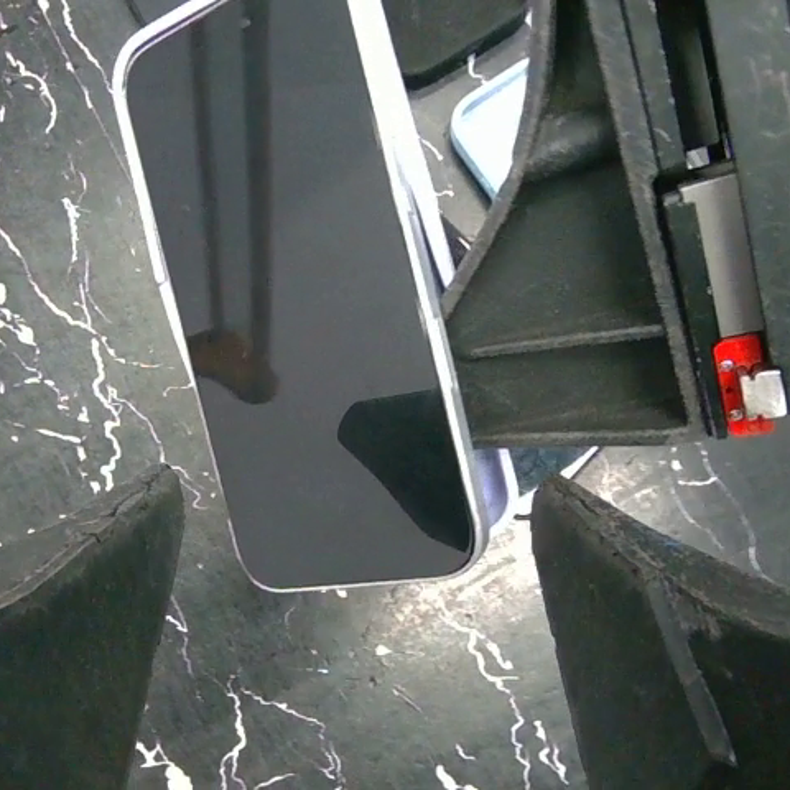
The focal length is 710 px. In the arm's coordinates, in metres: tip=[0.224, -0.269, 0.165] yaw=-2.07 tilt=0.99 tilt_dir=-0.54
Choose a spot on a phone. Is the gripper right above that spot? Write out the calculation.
Phone: pixel (298, 250)
Going straight down, the gripper lands at: (349, 485)
Gap right in the picture ≈ -0.013 m
Gap up in the picture ≈ 0.057 m
Picture right, in the arm's axes = (cos(yaw), sin(yaw)) = (cos(-2.07), sin(-2.07)) = (-0.479, -0.878)
Picture up, in the arm's axes = (-sin(yaw), cos(yaw)) = (0.878, -0.479)
Move = gap right × picture right + gap up × picture up = -0.013 × (-0.479, -0.878) + 0.057 × (0.878, -0.479) = (0.056, -0.016) m
Target = tip + move = (0.224, -0.269) + (0.056, -0.016) = (0.280, -0.285) m
Length of the move = √(0.056² + (-0.016)²) = 0.058 m
Lined up (within 0.02 m)? 0.058 ≥ 0.02, so no
